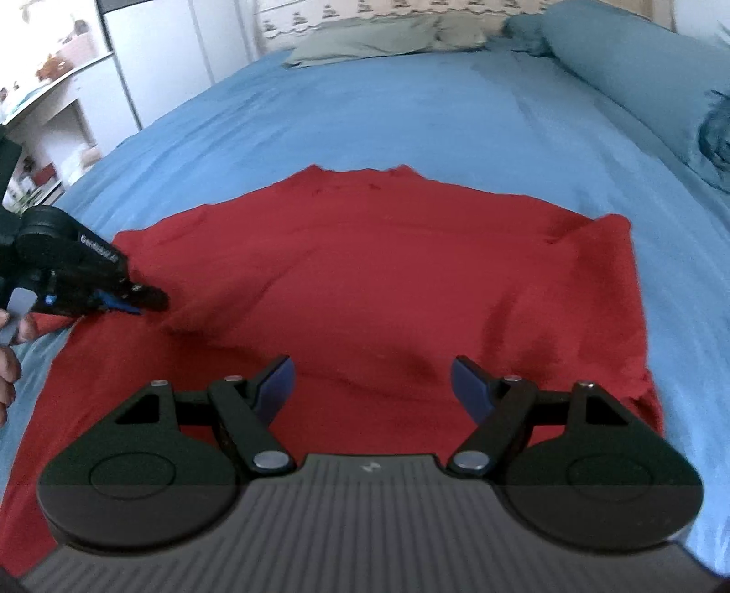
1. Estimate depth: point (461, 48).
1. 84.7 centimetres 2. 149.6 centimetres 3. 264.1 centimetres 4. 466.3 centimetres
1
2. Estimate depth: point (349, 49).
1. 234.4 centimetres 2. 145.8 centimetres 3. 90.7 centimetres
3
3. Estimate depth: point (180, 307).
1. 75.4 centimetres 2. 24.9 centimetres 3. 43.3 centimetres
2
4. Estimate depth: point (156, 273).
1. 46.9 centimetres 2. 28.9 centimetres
2
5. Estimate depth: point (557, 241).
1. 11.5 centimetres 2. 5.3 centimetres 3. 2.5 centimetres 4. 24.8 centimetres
4
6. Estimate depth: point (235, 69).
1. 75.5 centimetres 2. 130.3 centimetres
2
